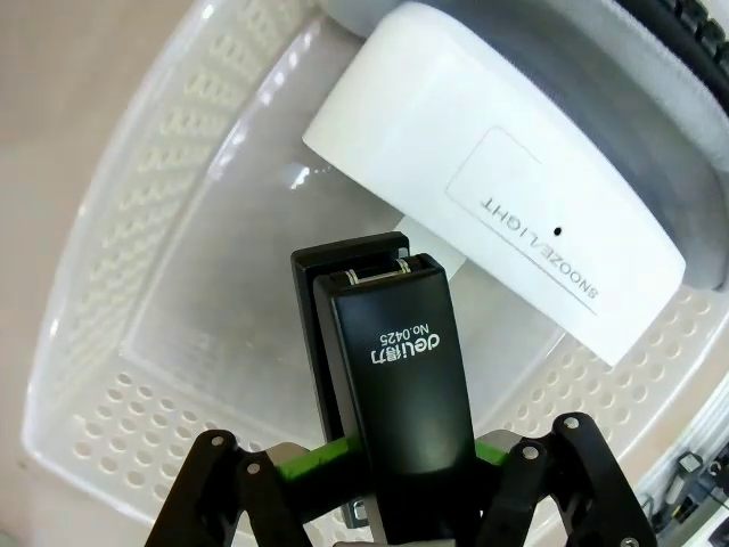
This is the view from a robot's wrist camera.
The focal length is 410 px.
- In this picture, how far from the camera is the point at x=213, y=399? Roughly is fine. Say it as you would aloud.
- One hundred ninety millimetres
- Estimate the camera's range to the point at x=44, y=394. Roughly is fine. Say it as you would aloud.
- One hundred eight millimetres
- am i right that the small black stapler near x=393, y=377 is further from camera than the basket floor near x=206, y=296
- No
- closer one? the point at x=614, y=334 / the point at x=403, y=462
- The point at x=403, y=462
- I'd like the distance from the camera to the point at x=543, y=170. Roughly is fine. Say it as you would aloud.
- Ninety-seven millimetres
